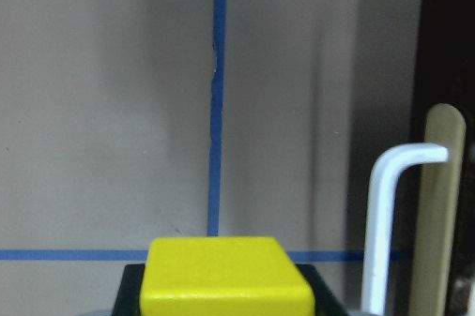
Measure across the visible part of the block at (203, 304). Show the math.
Physical size ≈ 4.9 cm
Endpoints: (140, 304), (314, 304)
Size in pixels = 314 - 140 = 174 px
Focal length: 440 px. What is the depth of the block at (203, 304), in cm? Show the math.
Distance from the camera = focal length × physical size / size in pixels = 440 × 4.9 / 174 = 12.4 cm
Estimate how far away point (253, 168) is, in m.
0.37
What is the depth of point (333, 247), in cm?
38.7
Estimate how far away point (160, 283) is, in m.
0.13
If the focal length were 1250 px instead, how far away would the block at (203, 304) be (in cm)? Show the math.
Distance from the camera = focal length × physical size / size in pixels = 1250 × 4.9 / 174 = 35.2 cm
